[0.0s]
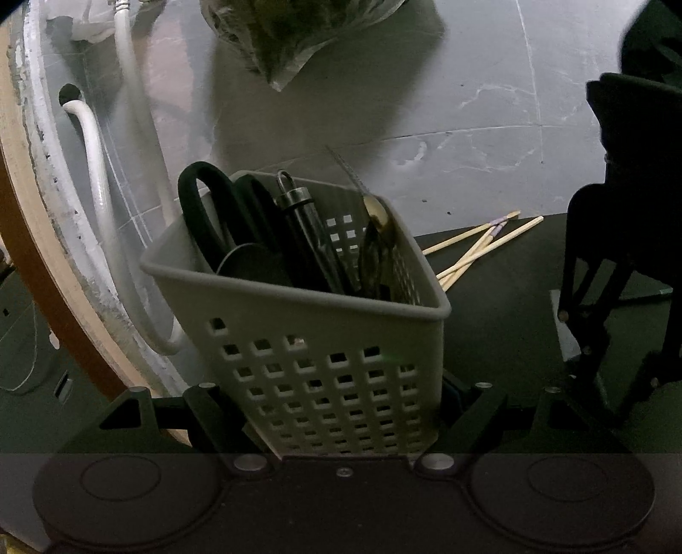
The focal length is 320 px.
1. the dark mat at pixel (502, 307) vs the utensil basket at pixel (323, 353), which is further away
dark mat
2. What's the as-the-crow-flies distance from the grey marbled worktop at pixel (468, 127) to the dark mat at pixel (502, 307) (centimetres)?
23.8
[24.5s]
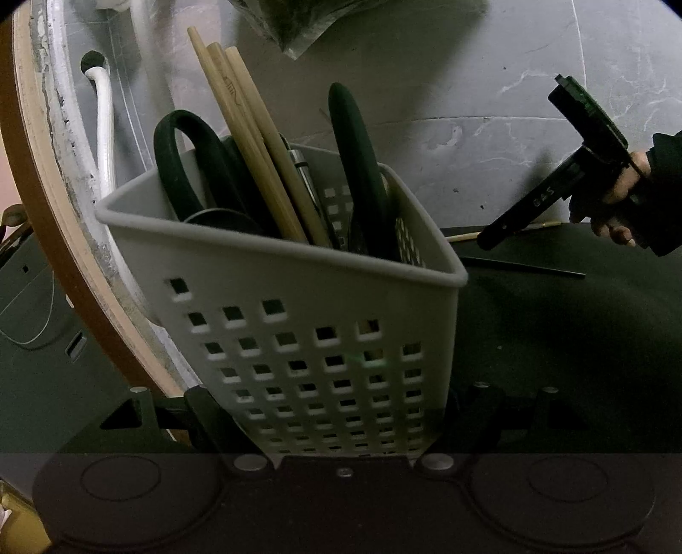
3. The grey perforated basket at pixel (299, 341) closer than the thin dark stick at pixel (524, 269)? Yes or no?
Yes.
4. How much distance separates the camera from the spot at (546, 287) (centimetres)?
26.0
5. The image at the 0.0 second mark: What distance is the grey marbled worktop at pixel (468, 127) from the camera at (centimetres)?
35.0
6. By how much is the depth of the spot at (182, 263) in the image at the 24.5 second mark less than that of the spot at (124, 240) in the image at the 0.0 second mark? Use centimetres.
32.2
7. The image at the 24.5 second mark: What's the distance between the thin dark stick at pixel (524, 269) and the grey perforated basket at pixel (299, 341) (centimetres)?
29.5
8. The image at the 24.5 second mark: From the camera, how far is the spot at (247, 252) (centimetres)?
6.0
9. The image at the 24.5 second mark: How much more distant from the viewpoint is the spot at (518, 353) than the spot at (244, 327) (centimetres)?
14.1
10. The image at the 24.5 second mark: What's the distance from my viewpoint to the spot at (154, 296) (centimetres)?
6.6
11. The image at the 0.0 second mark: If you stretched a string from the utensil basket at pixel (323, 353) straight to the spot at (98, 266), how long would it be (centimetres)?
41.5
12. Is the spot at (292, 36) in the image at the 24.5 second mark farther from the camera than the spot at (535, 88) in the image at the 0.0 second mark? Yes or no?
No.
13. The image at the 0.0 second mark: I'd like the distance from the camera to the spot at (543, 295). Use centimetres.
27.5
